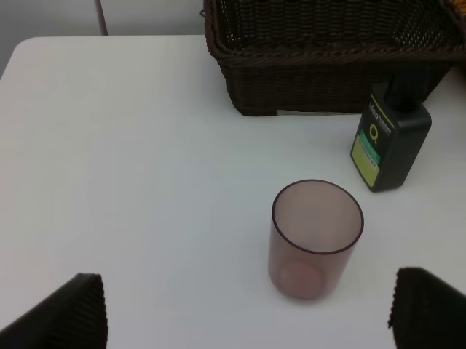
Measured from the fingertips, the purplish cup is 0.283 m away.
